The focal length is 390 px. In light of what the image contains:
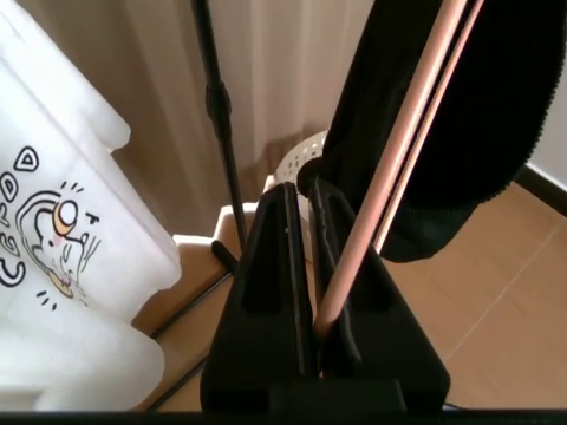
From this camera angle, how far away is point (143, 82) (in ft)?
2.330

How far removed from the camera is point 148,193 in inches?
40.11

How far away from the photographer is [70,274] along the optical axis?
1.900 ft

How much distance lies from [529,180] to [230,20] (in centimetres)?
123.4

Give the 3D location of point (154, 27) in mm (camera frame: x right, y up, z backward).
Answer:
(-228, 327, -674)

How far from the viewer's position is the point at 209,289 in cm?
122.9

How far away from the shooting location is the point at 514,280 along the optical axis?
4.213 feet

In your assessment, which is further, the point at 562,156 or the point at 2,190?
the point at 562,156

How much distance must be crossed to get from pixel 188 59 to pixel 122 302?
0.531 meters

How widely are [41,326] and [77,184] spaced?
0.202 meters

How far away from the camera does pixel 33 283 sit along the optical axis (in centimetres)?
43.6

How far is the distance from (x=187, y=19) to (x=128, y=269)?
1.644 ft

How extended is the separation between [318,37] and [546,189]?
1.008m

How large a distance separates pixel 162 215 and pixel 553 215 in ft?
4.467

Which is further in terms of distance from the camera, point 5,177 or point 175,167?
point 175,167

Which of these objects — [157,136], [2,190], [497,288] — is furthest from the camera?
[497,288]

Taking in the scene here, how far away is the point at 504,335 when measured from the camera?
3.905 feet

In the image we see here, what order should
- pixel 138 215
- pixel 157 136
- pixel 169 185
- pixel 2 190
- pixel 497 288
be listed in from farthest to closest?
pixel 497 288 > pixel 169 185 > pixel 157 136 > pixel 138 215 > pixel 2 190

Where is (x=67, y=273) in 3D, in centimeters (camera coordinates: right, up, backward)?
(-32.3, -9.1, -56.9)

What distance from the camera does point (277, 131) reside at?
1.219 m

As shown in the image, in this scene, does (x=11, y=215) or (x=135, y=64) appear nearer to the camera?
(x=11, y=215)

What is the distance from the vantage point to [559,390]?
111.4 cm

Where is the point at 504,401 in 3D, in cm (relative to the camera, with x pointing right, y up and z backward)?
(61.5, -52.7, -108.2)
